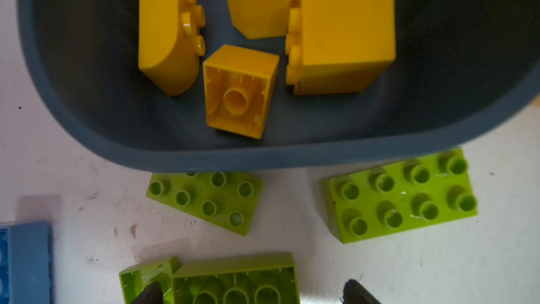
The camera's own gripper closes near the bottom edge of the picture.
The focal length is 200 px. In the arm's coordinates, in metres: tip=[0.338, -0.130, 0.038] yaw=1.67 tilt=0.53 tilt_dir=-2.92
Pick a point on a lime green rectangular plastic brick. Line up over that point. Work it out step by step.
Lime green rectangular plastic brick: pixel (234, 300)
Going straight down, the gripper lands at: (249, 289)
Gap right in the image ≈ -0.009 m
Gap up in the image ≈ -0.007 m
Image right, in the arm's axes = (cos(yaw), sin(yaw)) = (cos(1.67), sin(1.67)) = (-0.099, 0.995)
Image up, in the arm's axes = (-sin(yaw), cos(yaw)) = (-0.995, -0.099)
Move = gap right × image right + gap up × image up = -0.009 × (-0.099, 0.995) + (-0.007) × (-0.995, -0.099) = (0.008, -0.008) m
New position = tip + move = (0.338, -0.130) + (0.008, -0.008) = (0.346, -0.138) m
Distance to move = √(0.008² + (-0.008)²) = 0.011 m
Lined up before the move (within 0.02 m)? 0.011 < 0.02, so yes
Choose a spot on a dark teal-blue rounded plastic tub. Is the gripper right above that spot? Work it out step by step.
Dark teal-blue rounded plastic tub: pixel (177, 155)
Going straight down, the gripper lands at: (249, 289)
Gap right in the image ≈ -0.019 m
Gap up in the image ≈ 0.055 m
Image right, in the arm's axes = (cos(yaw), sin(yaw)) = (cos(1.67), sin(1.67)) = (-0.099, 0.995)
Image up, in the arm's axes = (-sin(yaw), cos(yaw)) = (-0.995, -0.099)
Move = gap right × image right + gap up × image up = -0.019 × (-0.099, 0.995) + 0.055 × (-0.995, -0.099) = (-0.053, -0.024) m
New position = tip + move = (0.338, -0.130) + (-0.053, -0.024) = (0.285, -0.154) m
Distance to move = √((-0.053)² + (-0.024)²) = 0.058 m
Lined up (within 0.02 m)? 0.058 ≥ 0.02, so no
